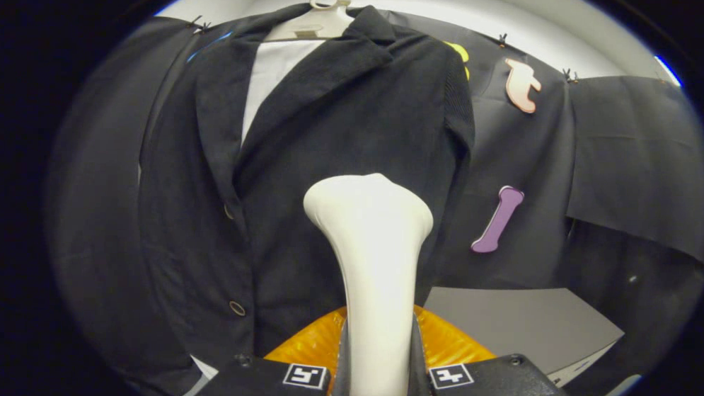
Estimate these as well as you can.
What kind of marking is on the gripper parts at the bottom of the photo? Each side has a square black-and-white marker that looks like a fiducial tag.
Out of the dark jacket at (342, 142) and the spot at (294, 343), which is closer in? The spot at (294, 343)
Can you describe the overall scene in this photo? A dark jacket hangs on a light-coloured hanger in front of a black fabric backdrop, with colourful letter-like shapes to its right. A pale, smooth object with a wide rounded top rises from the bottom centre, between the orange parts of a gripper. A grey flat-topped object sits at the lower right.
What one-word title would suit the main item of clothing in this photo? Blazer
